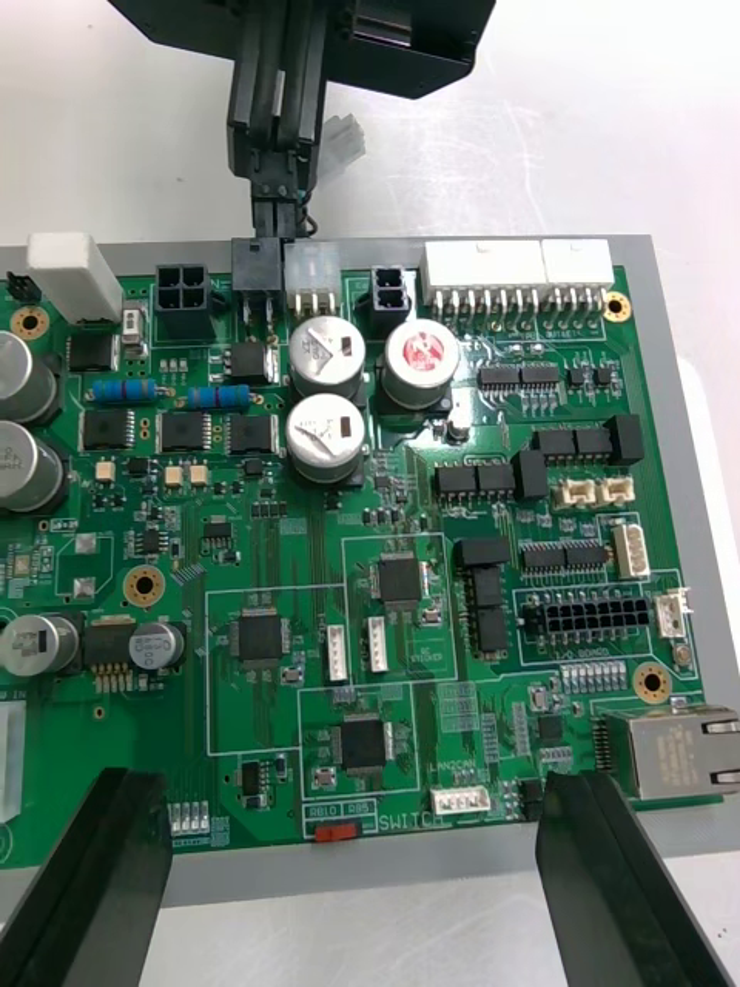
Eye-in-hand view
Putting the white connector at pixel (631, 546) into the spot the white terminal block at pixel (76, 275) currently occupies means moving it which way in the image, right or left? left
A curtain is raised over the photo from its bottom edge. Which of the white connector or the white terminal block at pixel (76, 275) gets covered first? the white connector
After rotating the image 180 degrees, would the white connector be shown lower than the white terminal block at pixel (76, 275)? no
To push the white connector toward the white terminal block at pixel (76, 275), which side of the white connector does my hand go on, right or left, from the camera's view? right
